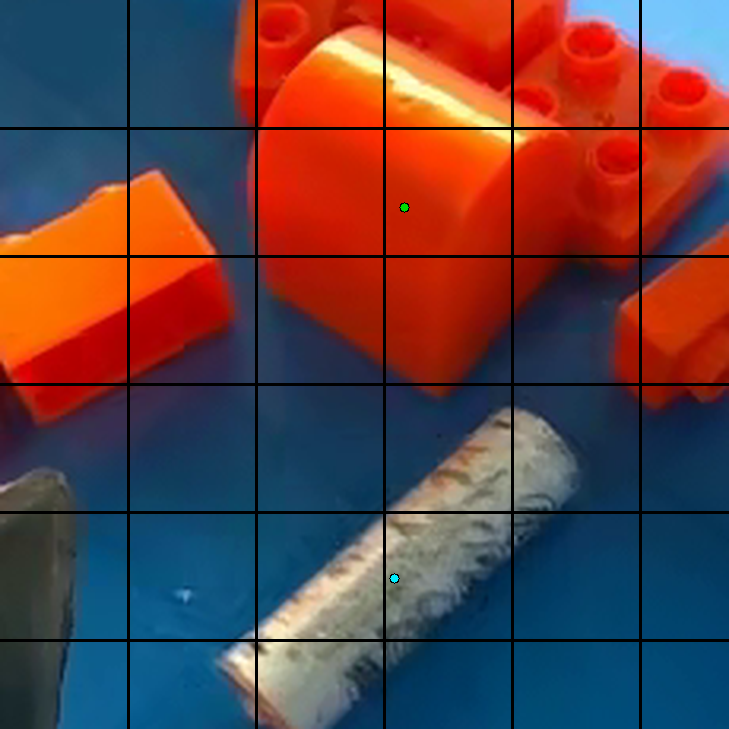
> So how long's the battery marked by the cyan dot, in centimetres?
4.9
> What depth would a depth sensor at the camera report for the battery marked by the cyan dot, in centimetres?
14.4
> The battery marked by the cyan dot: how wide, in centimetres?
1.3
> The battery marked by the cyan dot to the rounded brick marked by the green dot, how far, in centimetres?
4.3
